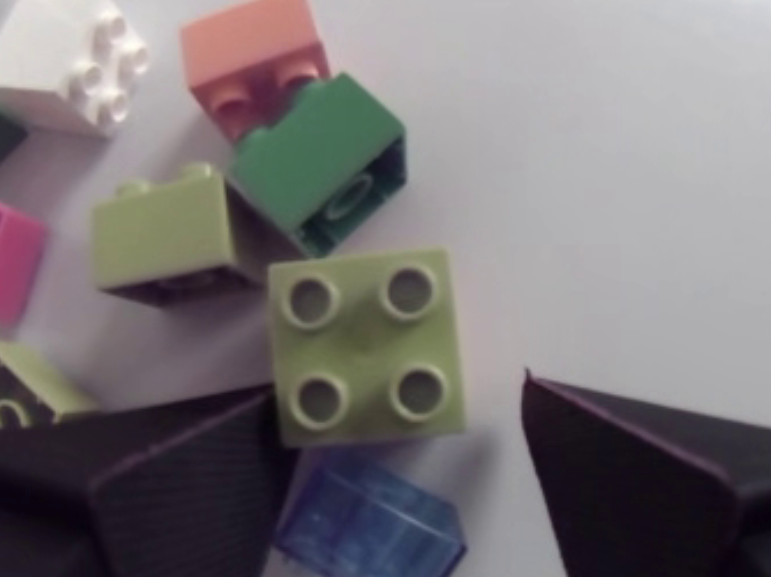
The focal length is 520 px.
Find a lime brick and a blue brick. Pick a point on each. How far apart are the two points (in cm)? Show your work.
Lime brick: pixel (363, 347), depth ≈ 8.0 cm
Blue brick: pixel (368, 534), depth ≈ 8.4 cm
Gap in the image plane ≈ 3.6 cm
Depth gap = 8.4 - 8.0 = 0.4 cm
Distance = sqrt(gap in the image plane^2 + depth gap^2) = sqrt(3.6^2 + 0.4^2) = 3.6 cm
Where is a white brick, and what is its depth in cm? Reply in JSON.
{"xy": [77, 63], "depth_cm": 10.8}
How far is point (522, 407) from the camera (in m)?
0.106
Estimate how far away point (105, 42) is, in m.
0.115
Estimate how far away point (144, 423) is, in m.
0.061
